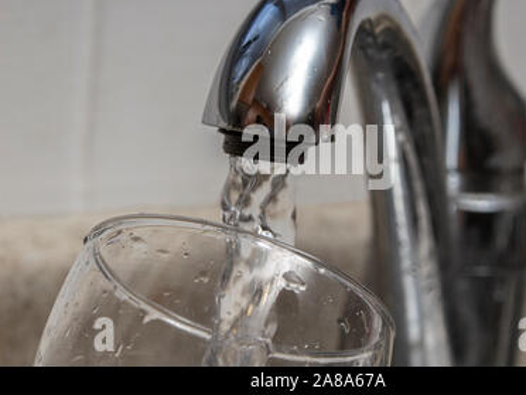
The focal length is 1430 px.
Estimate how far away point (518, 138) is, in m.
0.468
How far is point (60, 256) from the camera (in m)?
0.473
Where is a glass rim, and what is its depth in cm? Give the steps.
Position in the image: (245, 232)
Edges: (84, 238), (395, 326)
Apparent size = sqrt((395 - 84)^2 + (326 - 238)^2) = 323 px
Actual size: about 7.0 cm
Depth = focal length * actual size / apparent size = 1430 * 7.0 / 323 = 31.0 cm
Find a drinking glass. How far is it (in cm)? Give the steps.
Position in the image: (208, 300)
Edges: (61, 289), (389, 317)
Apparent size = sqrt((389 - 61)^2 + (317 - 289)^2) = 329 px
Actual size: about 7.1 cm
Depth = focal length * actual size / apparent size = 1430 * 7.1 / 329 = 30.9 cm
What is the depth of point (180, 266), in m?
0.312
